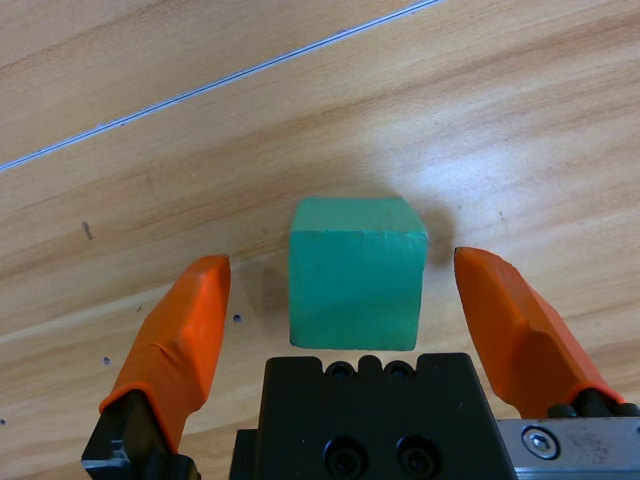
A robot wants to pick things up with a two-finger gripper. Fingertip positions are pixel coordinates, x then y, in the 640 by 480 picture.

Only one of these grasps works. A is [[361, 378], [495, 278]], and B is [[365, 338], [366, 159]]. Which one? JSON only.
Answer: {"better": "B", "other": "slips"}

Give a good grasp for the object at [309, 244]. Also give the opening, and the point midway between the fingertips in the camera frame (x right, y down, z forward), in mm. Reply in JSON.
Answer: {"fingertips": [[265, 255], [436, 257]], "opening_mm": 64, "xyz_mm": [12, 5, 147]}

